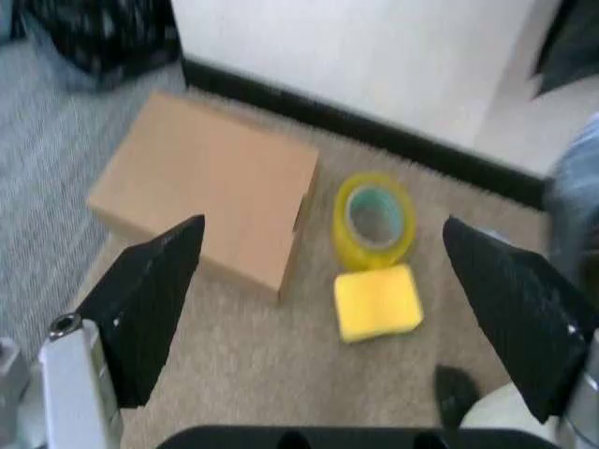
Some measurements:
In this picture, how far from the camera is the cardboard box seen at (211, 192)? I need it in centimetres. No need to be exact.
About 43 cm.
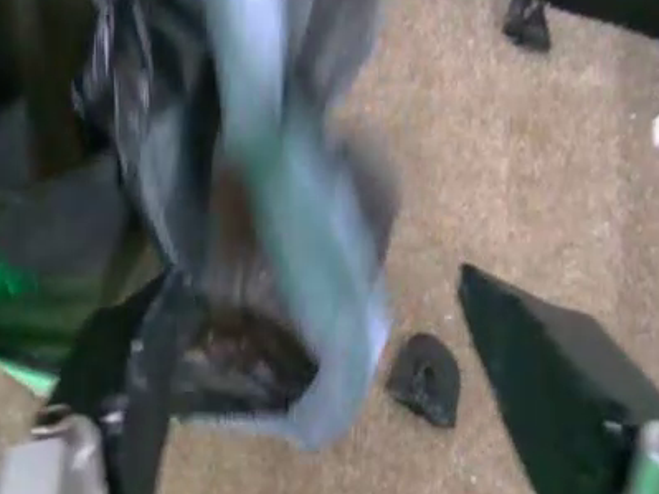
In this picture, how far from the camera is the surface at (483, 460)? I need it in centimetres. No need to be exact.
About 45 cm.
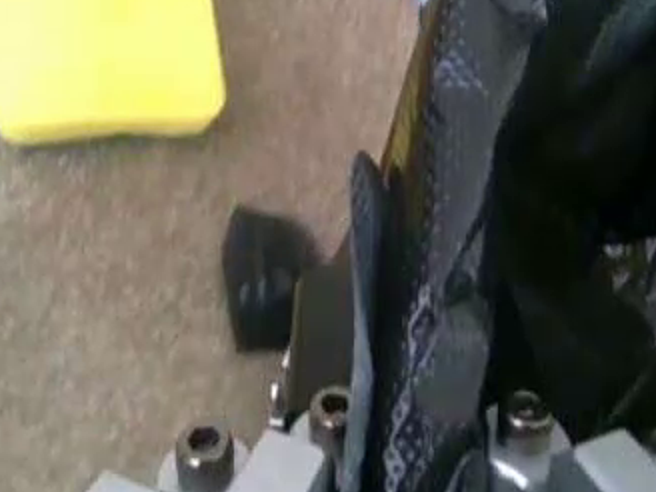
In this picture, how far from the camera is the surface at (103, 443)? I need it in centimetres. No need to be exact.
About 32 cm.
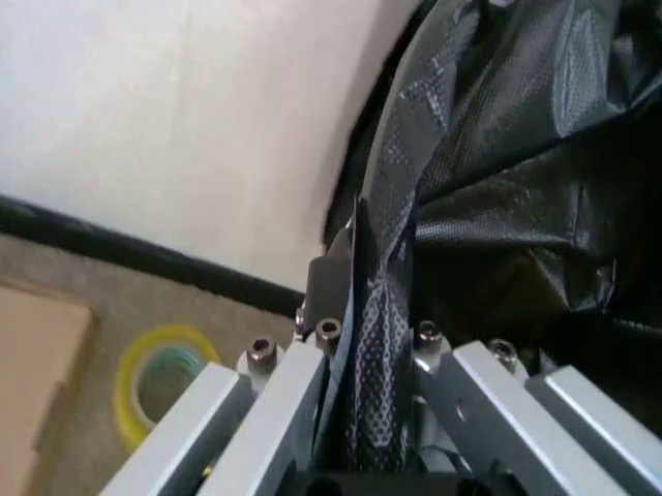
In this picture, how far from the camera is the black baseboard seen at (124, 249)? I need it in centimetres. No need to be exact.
About 45 cm.
